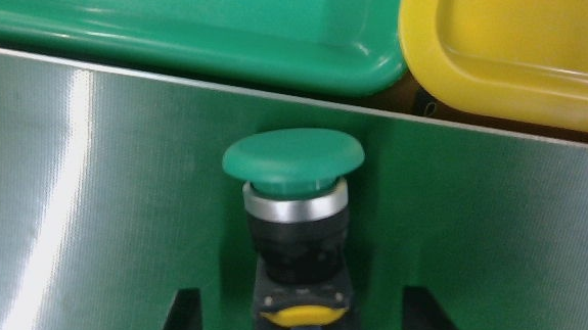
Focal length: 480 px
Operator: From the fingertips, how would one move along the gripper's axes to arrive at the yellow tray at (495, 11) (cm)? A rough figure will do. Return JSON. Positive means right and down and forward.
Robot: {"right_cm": 9, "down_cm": -11, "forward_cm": 6}
